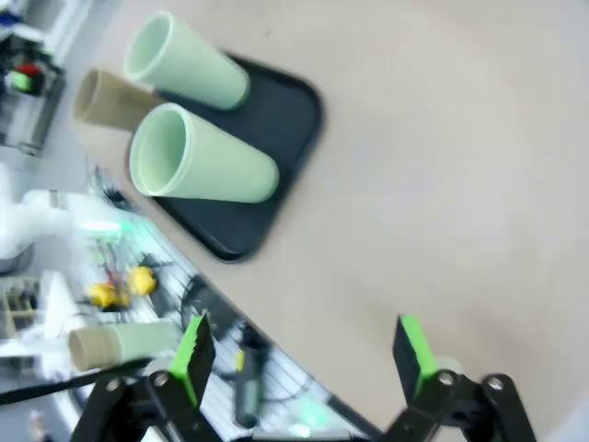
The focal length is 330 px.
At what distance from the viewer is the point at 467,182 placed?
0.309 m

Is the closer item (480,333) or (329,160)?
(480,333)

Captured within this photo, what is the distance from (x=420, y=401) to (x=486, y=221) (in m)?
0.275

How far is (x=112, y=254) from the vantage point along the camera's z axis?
2.574ft

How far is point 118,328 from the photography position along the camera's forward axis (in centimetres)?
58.6

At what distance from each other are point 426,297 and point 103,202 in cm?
79.7

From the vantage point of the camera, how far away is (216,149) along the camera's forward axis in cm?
30.1

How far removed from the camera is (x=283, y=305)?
406 millimetres

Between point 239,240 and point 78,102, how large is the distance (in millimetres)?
330

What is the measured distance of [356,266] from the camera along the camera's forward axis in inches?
14.31

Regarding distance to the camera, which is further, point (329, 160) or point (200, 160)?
point (329, 160)

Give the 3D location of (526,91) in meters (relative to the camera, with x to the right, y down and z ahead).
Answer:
(0.247, -0.153, 0.275)

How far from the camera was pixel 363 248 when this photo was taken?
360 millimetres

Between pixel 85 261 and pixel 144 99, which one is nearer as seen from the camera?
pixel 144 99

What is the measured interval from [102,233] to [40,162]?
3.247m

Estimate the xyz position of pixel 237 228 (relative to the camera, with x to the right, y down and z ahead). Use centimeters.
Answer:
(-8.0, -0.6, 44.0)

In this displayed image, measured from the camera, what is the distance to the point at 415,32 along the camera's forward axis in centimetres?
33.2

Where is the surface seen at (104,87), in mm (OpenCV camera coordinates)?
(-260, -198, 365)

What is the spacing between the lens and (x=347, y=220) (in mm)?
370

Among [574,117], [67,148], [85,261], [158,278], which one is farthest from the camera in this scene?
[67,148]

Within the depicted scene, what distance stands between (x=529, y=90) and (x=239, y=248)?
406 mm

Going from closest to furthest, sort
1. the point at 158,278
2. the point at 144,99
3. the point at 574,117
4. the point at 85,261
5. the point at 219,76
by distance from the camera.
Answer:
the point at 574,117
the point at 219,76
the point at 144,99
the point at 158,278
the point at 85,261

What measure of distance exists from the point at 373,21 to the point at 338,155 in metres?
0.186
